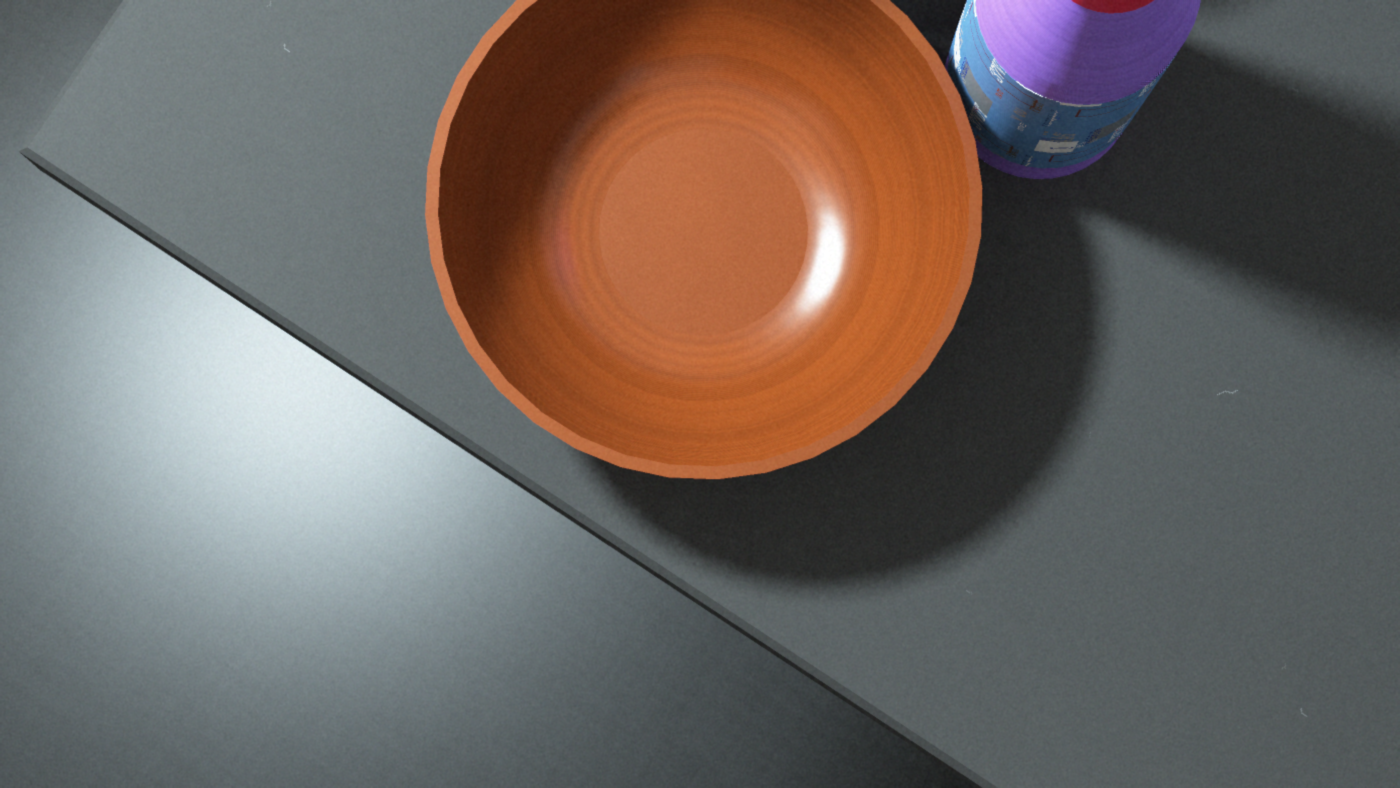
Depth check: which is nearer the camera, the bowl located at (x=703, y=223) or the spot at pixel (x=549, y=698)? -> Of the bowl located at (x=703, y=223) and the spot at pixel (x=549, y=698), the shallower in depth is the bowl located at (x=703, y=223).
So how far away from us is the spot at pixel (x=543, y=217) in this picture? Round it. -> The spot at pixel (x=543, y=217) appears at a camera distance of 30 in.
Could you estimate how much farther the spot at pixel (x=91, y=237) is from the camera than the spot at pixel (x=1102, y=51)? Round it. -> Compared with the spot at pixel (x=1102, y=51), the spot at pixel (x=91, y=237) is farther from the lens by 34 in.
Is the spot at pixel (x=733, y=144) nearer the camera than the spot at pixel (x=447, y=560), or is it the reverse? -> For the spot at pixel (x=733, y=144) versus the spot at pixel (x=447, y=560), closer to the camera is the spot at pixel (x=733, y=144).
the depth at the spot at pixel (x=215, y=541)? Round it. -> The spot at pixel (x=215, y=541) has a depth from the camera of 60 in.
